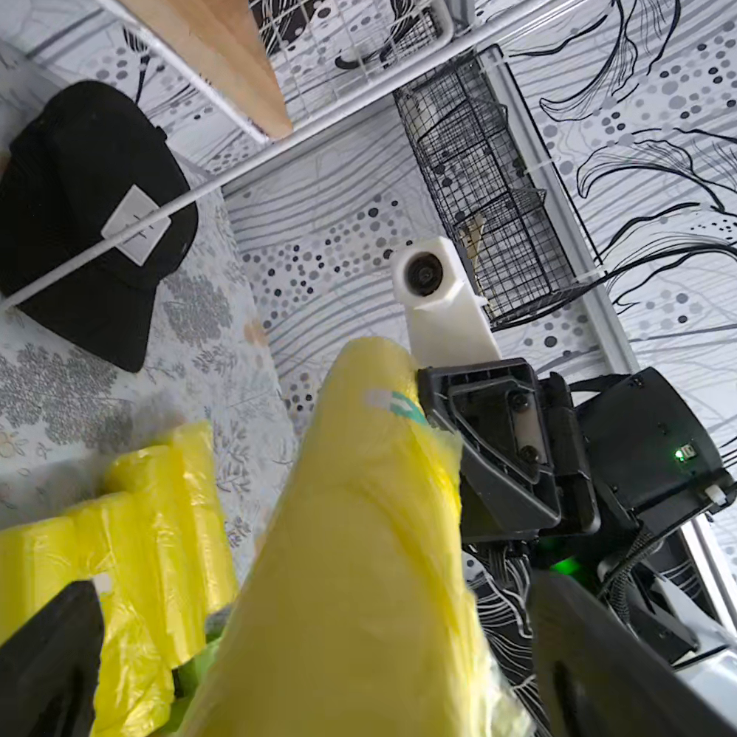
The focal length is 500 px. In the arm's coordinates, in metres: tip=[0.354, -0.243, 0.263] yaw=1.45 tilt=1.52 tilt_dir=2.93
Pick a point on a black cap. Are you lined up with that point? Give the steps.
Black cap: at (83, 216)
Where the gripper would land if it went straight down: left of the image
Offset right in the image ~ -0.031 m, after correcting for the viewing angle (in raw pixels, the point is right of the landing spot)
Offset up in the image ~ 0.319 m
Image right, in the arm's axes = (cos(yaw), sin(yaw)) = (cos(1.45), sin(1.45)) = (0.121, 0.993)
Image up, in the arm's axes = (-sin(yaw), cos(yaw)) = (-0.993, 0.121)
Move = offset right * image right + offset up * image up = -0.031 * (0.121, 0.993) + 0.319 * (-0.993, 0.121) = (-0.321, 0.008) m
Goal = tip + move = (0.354, -0.243) + (-0.321, 0.008) = (0.033, -0.235) m
Length of the move = sqrt((-0.321)**2 + 0.008**2) = 0.321 m
Lined up (within 0.02 m)? 0.321 >= 0.02, so no
